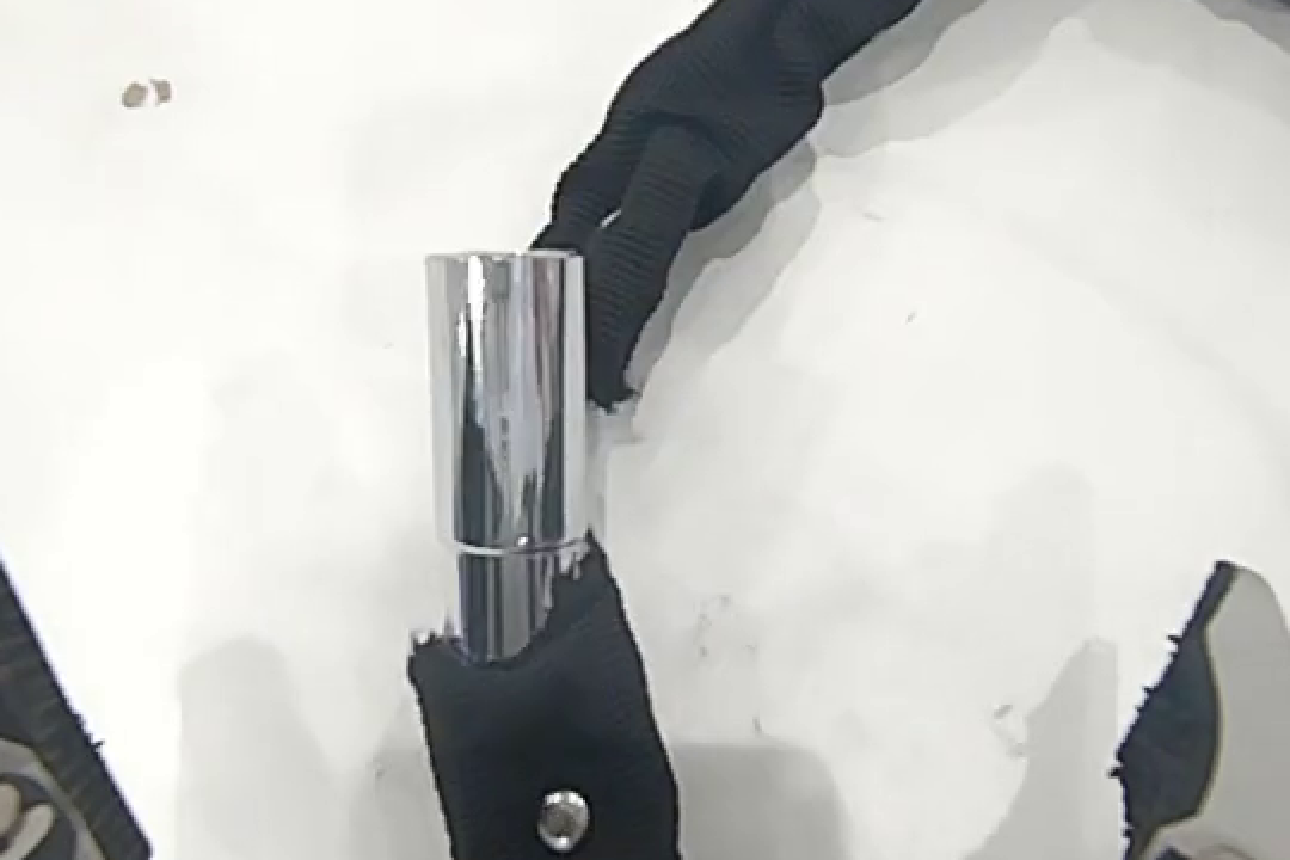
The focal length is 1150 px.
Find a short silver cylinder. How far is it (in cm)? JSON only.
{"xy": [514, 428], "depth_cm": 12.6}
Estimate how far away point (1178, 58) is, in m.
0.174
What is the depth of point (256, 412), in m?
0.179
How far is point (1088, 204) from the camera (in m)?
0.169
